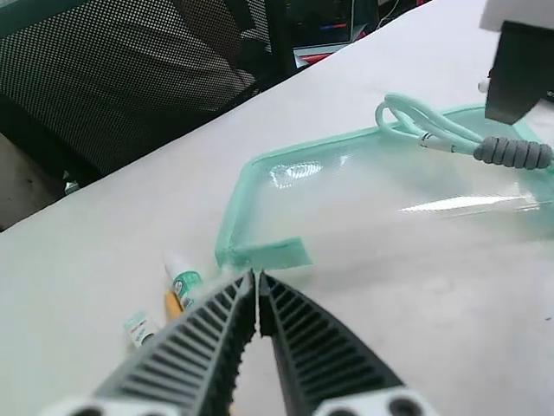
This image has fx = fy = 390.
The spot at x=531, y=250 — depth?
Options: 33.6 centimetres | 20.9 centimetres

20.9 centimetres

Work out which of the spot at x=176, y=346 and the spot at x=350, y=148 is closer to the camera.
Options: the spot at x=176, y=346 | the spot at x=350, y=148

the spot at x=176, y=346

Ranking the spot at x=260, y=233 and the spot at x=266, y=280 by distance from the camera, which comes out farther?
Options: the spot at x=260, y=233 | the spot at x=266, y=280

the spot at x=260, y=233

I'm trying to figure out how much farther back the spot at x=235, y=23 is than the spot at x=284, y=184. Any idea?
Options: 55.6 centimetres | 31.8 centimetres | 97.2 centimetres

31.8 centimetres

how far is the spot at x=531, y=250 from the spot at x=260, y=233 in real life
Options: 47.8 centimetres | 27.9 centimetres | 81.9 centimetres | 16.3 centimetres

16.3 centimetres

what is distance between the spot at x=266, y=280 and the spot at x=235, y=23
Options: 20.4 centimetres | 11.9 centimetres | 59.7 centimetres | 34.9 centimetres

59.7 centimetres

